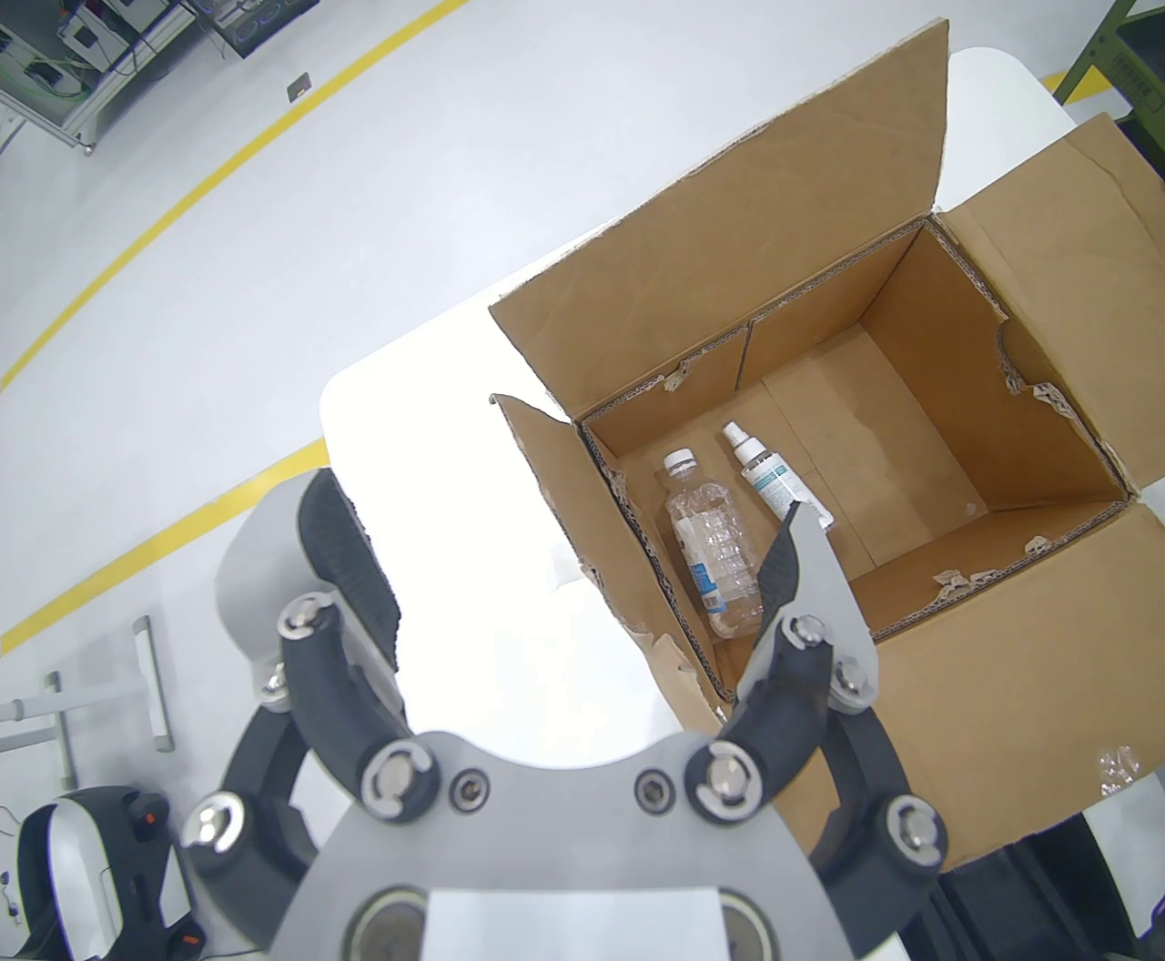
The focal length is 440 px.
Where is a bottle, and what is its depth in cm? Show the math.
Position in the image: (714, 541)
Edges: (679, 449), (748, 634)
Span in the image = sqrt((748 - 679)^2 + (634 - 449)^2) = 197 px
Real span: about 18.5 cm
Depth = focal length * real span / span in the image = 440 * 18.5 / 197 = 41.3 cm
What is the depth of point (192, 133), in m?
1.847
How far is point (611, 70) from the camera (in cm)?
128.0
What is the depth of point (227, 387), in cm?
152.4
